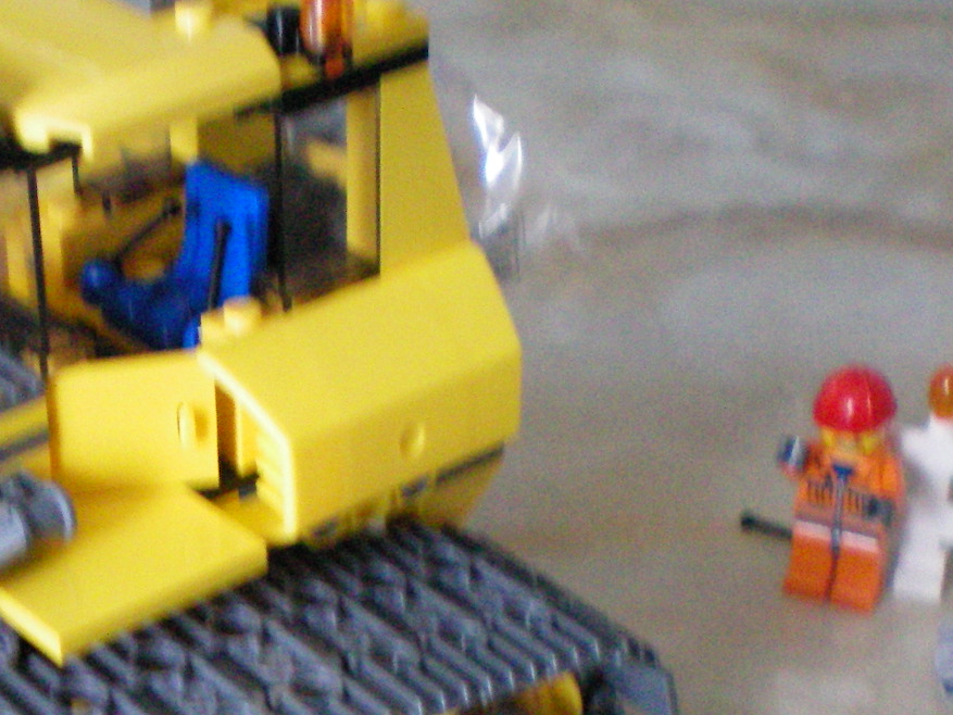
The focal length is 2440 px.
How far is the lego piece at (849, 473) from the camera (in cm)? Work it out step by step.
Edge pixels: (849, 365), (855, 609)
Physical size ≈ 4.0 cm
Apparent size = sqrt((855 - 849)^2 + (609 - 365)^2) = 244 px
Depth = focal length * physical size / apparent size = 2440 * 4.0 / 244 = 40.0 cm
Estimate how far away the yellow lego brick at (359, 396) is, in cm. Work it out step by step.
Edge pixels: (234, 442), (520, 354)
Physical size ≈ 4.0 cm
Apparent size = sqrt((520 - 234)^2 + (442 - 354)^2) = 299 px
Depth = focal length * physical size / apparent size = 2440 * 4.0 / 299 = 32.6 cm
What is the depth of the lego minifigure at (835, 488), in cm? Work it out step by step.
Edge pixels: (848, 365), (854, 609)
Physical size ≈ 4.0 cm
Apparent size = sqrt((854 - 848)^2 + (609 - 365)^2) = 244 px
Depth = focal length * physical size / apparent size = 2440 * 4.0 / 244 = 40.0 cm
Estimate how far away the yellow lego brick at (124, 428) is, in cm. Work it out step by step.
Edge pixels: (51, 419), (217, 419)
Physical size ≈ 2.2 cm
Apparent size = 217 - 51 = 166 px
Depth = focal length * physical size / apparent size = 2440 * 2.2 / 166 = 32.3 cm
